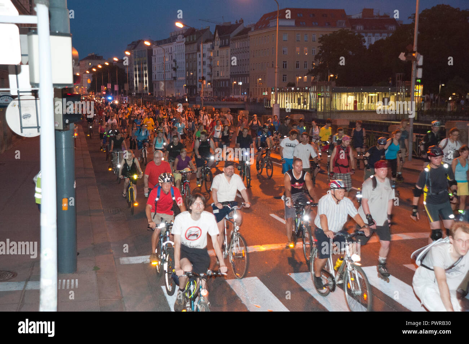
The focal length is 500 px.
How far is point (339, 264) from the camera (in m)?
6.668
